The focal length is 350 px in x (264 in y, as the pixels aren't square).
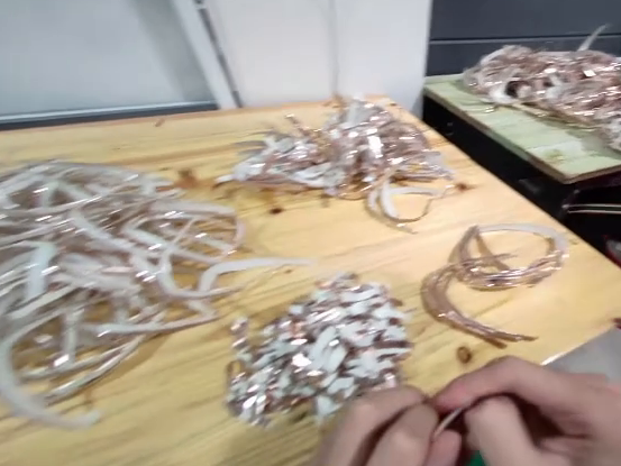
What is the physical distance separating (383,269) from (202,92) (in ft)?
2.068

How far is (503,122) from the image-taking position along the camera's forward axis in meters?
0.629

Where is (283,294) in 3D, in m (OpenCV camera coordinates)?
(-0.020, 0.080, 0.417)

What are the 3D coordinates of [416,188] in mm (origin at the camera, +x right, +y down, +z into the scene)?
(157, -86, 519)

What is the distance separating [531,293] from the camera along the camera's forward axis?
35.7cm

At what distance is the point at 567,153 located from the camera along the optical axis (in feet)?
1.712

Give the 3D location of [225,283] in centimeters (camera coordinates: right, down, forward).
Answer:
(-7.7, 6.2, 43.4)

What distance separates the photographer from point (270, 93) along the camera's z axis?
31.65 inches

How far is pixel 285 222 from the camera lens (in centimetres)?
50.8

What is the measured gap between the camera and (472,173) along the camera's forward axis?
0.530 meters

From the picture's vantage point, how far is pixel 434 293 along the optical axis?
369mm

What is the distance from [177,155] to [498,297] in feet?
1.893

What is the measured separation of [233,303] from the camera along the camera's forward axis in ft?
1.372

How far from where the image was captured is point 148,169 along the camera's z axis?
644 mm

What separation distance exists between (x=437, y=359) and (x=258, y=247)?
0.831ft

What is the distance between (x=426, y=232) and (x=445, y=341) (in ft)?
0.541
